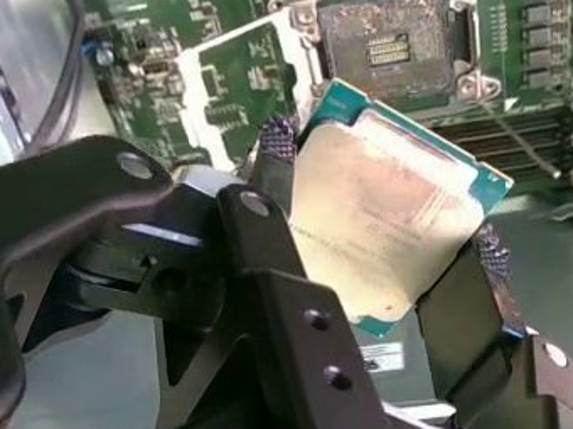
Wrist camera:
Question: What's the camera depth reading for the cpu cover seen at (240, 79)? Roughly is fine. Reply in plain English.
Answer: I'd say 33 centimetres.

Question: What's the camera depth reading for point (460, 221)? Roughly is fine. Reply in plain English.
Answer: I'd say 14 centimetres.

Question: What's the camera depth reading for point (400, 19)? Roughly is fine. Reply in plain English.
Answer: I'd say 31 centimetres.

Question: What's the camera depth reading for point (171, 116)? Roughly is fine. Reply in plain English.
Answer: I'd say 35 centimetres.

